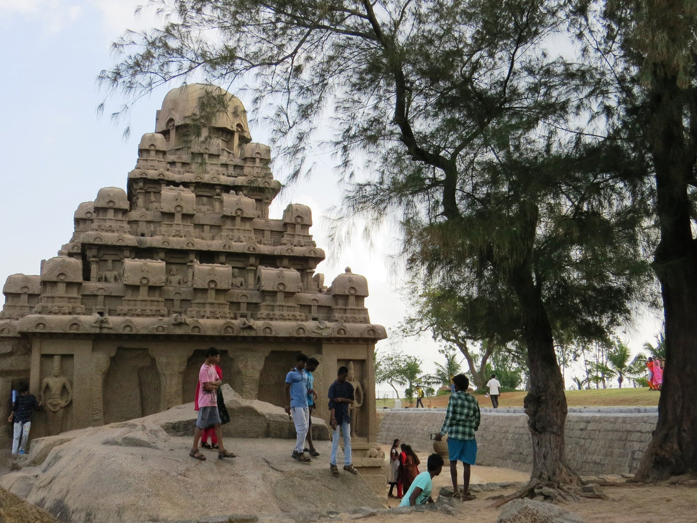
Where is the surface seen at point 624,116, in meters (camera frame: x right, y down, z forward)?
(4.11, -2.17, 10.54)

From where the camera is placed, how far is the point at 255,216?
1875cm

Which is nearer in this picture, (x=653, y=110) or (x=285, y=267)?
(x=653, y=110)

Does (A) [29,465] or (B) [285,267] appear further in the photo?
(B) [285,267]

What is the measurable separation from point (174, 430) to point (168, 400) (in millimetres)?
4637

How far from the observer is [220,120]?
1988 cm

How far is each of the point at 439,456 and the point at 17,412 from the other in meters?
9.58

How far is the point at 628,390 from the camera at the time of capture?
2550 cm

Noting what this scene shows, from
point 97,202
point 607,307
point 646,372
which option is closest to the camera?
point 607,307

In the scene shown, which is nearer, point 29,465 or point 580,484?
point 580,484

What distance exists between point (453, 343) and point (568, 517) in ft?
115

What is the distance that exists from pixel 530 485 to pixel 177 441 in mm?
5016

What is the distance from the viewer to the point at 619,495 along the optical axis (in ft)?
29.9

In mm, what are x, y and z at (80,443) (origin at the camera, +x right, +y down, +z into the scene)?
(-4105, 2781, 10830)

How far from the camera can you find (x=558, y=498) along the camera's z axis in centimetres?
901

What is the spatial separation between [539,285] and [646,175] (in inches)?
89.2

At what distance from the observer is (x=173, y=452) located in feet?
30.9

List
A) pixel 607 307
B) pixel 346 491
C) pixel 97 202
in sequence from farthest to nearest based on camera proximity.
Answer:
pixel 97 202, pixel 607 307, pixel 346 491

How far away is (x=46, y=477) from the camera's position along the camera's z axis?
9643mm

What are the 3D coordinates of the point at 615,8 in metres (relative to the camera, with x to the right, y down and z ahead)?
(3.48, -3.29, 9.21)

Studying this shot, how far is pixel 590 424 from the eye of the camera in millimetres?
14904

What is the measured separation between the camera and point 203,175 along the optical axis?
19.7m

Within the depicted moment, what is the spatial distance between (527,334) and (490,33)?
4.35 metres
